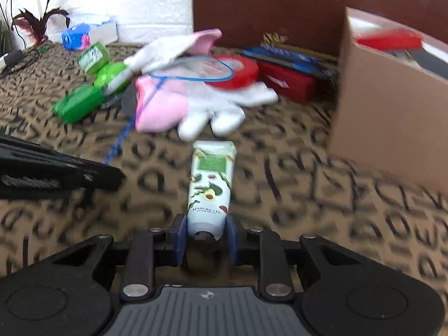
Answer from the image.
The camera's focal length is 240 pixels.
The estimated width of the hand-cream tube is 2.7 cm.
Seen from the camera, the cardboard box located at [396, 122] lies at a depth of 16.4 cm.
